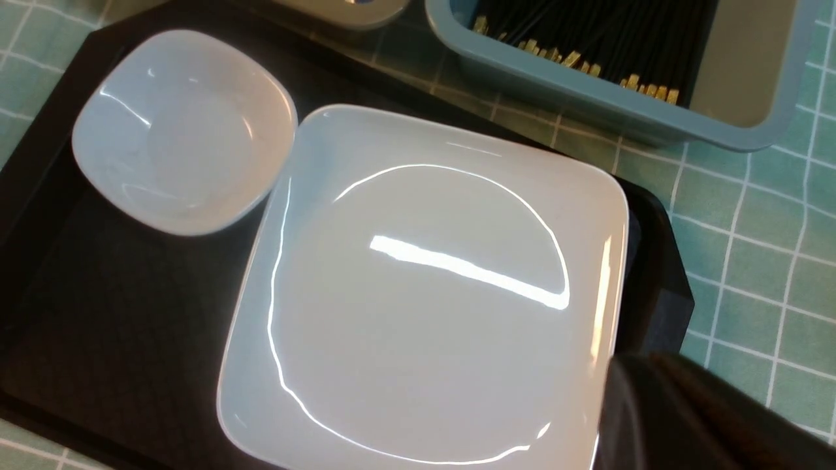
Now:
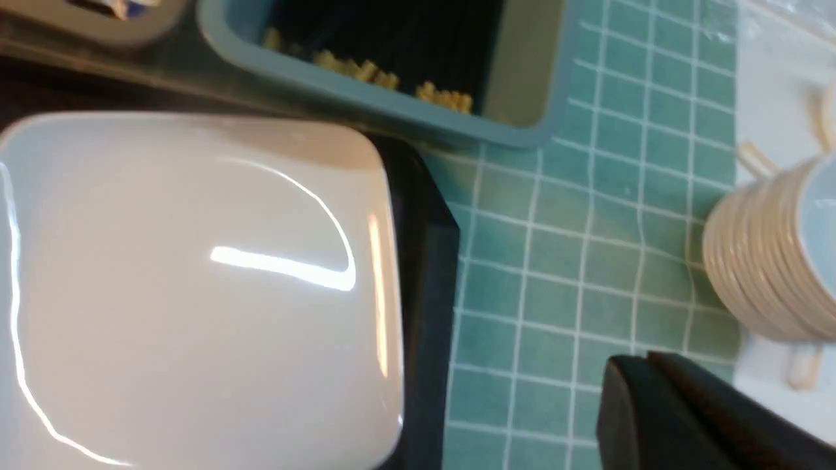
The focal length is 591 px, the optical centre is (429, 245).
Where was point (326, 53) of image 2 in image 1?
[533, 43]
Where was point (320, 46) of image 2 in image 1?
[527, 36]
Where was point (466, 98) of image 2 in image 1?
[673, 92]
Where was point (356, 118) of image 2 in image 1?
[556, 109]
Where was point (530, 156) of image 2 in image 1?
[740, 160]
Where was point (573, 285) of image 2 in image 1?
[776, 305]
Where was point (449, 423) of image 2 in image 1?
hidden
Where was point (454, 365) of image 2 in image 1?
hidden
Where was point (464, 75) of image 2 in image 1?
[672, 69]
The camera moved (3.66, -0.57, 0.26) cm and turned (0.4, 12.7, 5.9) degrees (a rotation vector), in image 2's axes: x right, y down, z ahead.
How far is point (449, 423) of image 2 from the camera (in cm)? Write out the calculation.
In image 1: hidden, so can't triangulate
Estimated depth: about 40.6 cm
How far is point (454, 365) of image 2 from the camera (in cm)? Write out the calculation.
In image 1: hidden, so can't triangulate
Estimated depth: about 41.7 cm
